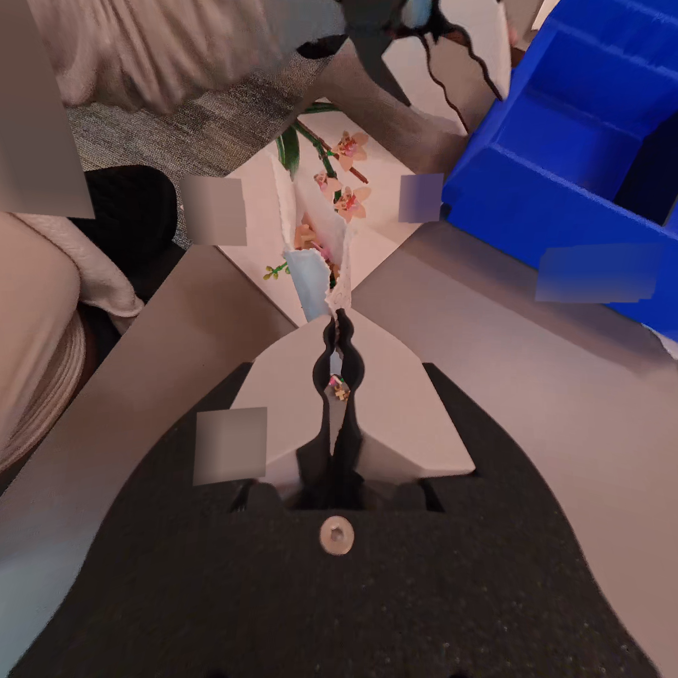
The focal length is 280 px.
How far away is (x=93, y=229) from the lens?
0.30m

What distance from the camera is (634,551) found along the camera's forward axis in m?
0.23

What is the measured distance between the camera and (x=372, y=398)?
8.2 centimetres

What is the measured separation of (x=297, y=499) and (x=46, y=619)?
204mm

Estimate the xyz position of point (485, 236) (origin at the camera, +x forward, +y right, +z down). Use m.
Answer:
(0.270, 0.139, -0.098)

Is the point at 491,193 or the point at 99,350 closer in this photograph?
the point at 491,193

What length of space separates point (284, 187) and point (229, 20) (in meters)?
0.25

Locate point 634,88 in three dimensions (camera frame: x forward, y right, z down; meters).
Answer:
(0.269, 0.280, -0.238)

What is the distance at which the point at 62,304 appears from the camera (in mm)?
252

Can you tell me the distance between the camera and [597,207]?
7.08 inches

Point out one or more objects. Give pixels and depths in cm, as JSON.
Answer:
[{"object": "grey table", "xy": [477, 330], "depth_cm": 26.4}, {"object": "bin", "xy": [572, 154], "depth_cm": 29.6}, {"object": "torn white paper bag", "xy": [319, 227], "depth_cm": 14.2}]

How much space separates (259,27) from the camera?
0.25 m

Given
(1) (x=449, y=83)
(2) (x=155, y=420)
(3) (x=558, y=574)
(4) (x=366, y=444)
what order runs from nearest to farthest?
(3) (x=558, y=574)
(4) (x=366, y=444)
(2) (x=155, y=420)
(1) (x=449, y=83)

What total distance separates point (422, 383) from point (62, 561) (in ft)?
1.05

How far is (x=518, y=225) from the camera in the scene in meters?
0.23

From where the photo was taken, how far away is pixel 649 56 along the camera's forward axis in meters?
0.25

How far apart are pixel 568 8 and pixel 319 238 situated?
0.34m

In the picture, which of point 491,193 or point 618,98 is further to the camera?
point 618,98
